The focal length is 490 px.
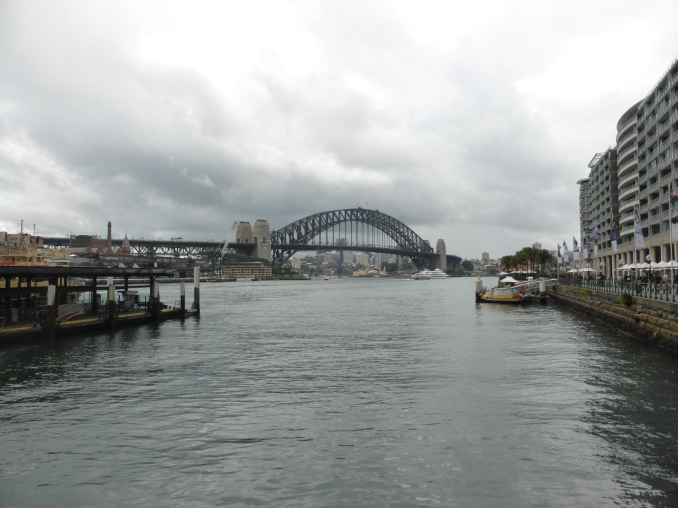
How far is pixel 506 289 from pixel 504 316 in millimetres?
17952

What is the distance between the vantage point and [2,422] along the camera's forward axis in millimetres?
14055

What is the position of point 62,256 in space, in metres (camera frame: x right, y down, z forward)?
(-28.75, 0.31, 51.03)

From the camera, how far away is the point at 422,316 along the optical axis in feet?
158

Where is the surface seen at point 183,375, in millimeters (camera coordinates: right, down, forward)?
(-6432, 5033, 20328)

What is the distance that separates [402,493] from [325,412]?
5.48 metres

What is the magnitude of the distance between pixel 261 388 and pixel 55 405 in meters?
6.60

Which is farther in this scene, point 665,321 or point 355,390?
point 665,321

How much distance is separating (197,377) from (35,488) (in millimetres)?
9972

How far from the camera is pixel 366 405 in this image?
15.2 metres

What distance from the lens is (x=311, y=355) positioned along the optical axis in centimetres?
2533

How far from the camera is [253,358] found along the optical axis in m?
24.6

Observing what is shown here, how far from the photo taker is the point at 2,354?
26.0 m

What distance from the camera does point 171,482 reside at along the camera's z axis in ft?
32.7

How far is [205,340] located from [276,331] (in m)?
6.55

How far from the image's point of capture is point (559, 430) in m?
12.6

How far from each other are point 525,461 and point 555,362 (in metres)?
13.1

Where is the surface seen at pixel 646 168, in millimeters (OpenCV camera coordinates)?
(47479, -13237, 75750)

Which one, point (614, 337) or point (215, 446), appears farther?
point (614, 337)

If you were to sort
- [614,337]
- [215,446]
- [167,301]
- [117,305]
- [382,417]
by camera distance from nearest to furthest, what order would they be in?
[215,446], [382,417], [614,337], [117,305], [167,301]

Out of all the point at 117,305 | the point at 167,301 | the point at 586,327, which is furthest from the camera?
the point at 167,301

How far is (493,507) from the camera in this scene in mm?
8750

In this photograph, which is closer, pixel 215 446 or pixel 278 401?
pixel 215 446
